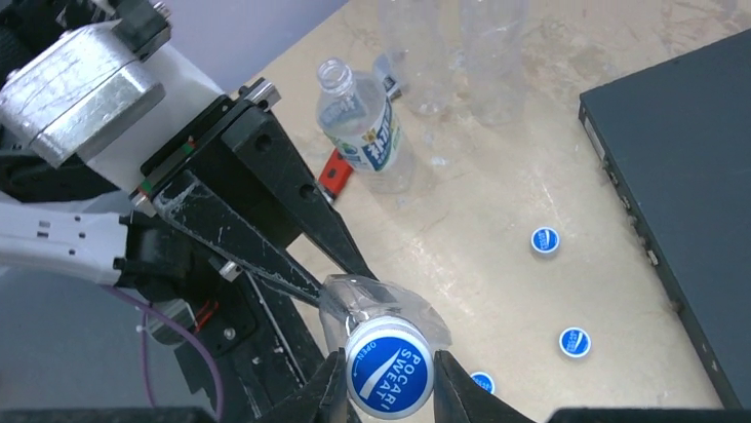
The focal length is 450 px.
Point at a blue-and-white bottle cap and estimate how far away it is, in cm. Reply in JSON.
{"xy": [389, 356], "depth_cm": 12.9}
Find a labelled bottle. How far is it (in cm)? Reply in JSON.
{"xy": [359, 122], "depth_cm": 42.4}
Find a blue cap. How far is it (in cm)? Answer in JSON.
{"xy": [546, 238], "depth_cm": 47.3}
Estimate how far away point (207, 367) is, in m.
0.550
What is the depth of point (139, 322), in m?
0.601
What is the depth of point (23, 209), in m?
0.403
